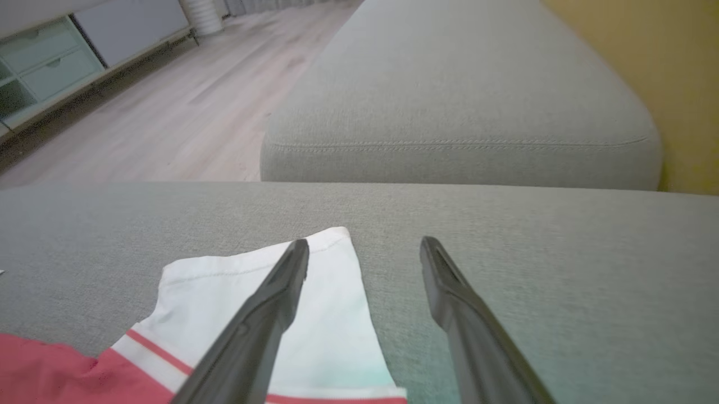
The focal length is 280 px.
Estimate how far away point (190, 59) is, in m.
2.09
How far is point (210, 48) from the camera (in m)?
2.22
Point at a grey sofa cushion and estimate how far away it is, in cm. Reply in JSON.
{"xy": [455, 91], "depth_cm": 37.4}
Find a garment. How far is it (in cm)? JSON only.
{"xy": [330, 366], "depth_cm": 13.7}
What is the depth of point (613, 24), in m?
0.45
